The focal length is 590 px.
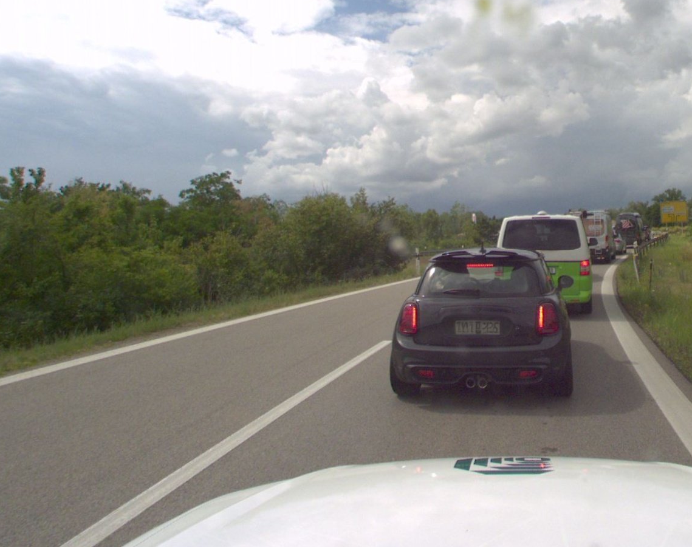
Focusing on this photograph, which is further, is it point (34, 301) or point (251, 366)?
point (34, 301)

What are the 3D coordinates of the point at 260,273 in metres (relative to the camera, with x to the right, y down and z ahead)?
(-2.94, -0.06, 24.37)

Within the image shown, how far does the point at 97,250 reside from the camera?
19301 millimetres

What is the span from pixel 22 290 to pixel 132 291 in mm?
3011

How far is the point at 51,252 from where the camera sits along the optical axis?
18266 mm

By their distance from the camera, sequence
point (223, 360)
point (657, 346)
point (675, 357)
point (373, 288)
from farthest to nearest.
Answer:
point (373, 288), point (223, 360), point (657, 346), point (675, 357)

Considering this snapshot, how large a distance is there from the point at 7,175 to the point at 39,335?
10.1 metres

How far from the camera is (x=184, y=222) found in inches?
2655

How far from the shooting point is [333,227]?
29.3 meters

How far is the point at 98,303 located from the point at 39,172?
889cm

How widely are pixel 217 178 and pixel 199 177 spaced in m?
2.70

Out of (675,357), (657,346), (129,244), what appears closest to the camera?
(675,357)

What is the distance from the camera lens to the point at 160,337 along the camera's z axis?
35.4 ft

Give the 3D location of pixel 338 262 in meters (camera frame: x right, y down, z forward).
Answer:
(-0.06, -0.57, 31.22)

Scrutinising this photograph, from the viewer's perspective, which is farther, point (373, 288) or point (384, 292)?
point (373, 288)

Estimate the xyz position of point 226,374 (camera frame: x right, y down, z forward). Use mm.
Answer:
(-1255, 1136, 7496)

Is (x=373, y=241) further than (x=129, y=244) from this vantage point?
Yes

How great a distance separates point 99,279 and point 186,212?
62.1 meters

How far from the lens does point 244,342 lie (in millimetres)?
9656

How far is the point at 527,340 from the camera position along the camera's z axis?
5144mm

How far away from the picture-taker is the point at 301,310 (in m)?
13.5

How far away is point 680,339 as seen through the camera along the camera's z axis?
7.45 metres

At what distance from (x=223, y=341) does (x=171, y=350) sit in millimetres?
885
